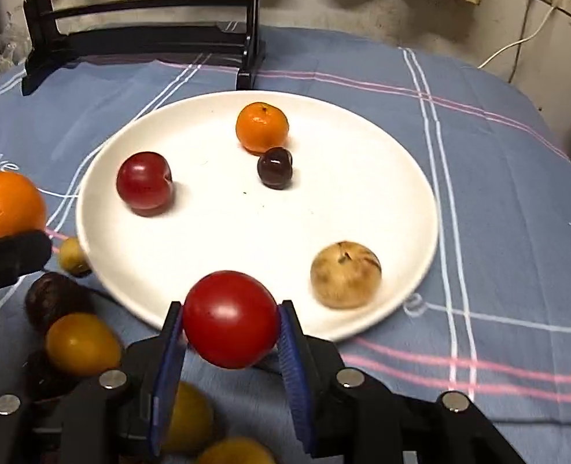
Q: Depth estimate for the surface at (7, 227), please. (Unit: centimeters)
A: 10.8 centimeters
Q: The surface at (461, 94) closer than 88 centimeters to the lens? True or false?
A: True
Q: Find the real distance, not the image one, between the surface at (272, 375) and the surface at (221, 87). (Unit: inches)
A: 13.6 inches
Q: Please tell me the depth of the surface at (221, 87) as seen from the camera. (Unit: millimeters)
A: 405 millimeters
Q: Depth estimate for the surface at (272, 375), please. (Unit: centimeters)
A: 18.0 centimeters
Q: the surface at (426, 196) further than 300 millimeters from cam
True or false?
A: False
